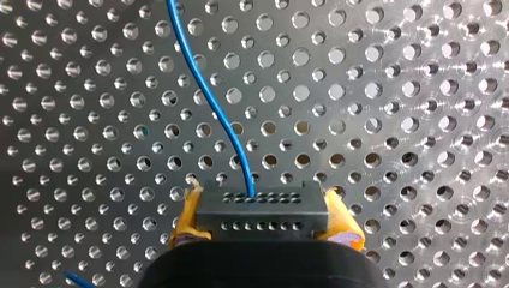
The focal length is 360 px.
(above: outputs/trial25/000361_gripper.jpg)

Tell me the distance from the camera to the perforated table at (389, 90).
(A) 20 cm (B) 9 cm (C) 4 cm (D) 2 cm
(A) 20 cm
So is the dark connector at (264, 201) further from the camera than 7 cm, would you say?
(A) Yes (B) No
(A) Yes
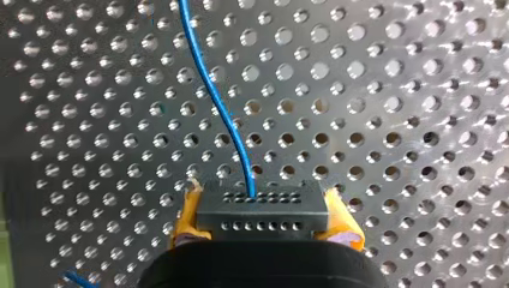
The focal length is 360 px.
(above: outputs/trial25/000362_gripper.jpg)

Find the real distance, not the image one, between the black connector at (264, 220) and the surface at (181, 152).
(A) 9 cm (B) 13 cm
(B) 13 cm
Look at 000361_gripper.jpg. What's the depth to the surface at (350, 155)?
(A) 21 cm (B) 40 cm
(A) 21 cm
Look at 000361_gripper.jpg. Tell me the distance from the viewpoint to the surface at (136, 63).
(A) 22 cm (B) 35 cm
(A) 22 cm
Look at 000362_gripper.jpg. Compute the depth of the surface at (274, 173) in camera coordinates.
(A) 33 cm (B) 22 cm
(B) 22 cm
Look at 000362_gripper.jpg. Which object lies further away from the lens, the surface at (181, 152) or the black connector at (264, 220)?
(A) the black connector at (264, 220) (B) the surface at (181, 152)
(B) the surface at (181, 152)
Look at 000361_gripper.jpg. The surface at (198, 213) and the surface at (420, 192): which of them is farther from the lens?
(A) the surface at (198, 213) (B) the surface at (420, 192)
(B) the surface at (420, 192)
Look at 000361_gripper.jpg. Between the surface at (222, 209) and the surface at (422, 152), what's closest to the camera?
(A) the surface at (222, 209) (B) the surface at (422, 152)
(A) the surface at (222, 209)
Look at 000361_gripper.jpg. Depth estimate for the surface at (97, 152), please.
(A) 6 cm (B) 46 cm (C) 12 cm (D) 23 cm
(D) 23 cm
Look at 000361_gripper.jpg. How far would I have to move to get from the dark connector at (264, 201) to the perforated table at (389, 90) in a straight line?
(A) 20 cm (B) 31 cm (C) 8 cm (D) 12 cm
(D) 12 cm
